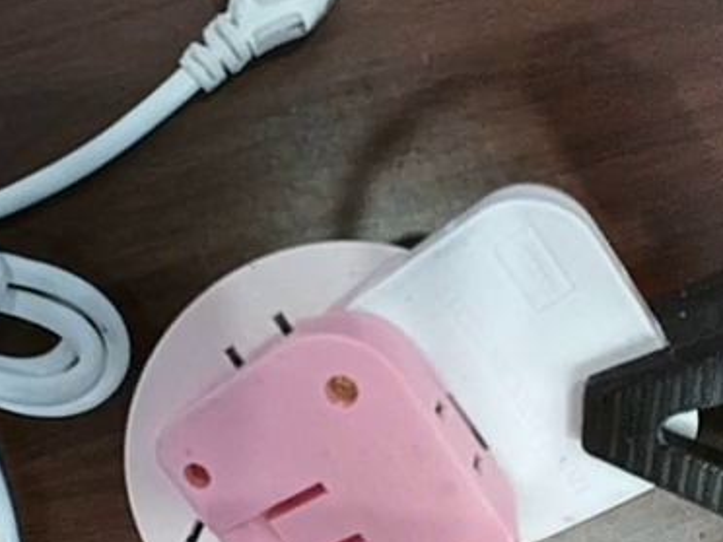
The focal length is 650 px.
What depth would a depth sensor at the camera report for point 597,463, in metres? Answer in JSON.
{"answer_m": 0.118}
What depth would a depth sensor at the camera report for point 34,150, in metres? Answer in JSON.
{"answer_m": 0.164}
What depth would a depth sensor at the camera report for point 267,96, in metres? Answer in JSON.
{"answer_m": 0.173}
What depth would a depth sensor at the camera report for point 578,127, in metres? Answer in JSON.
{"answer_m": 0.184}
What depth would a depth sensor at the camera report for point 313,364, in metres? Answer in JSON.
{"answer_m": 0.109}
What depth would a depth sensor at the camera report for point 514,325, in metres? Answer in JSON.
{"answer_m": 0.114}
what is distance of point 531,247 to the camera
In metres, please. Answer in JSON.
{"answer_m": 0.111}
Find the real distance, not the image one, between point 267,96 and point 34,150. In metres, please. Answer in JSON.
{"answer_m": 0.067}
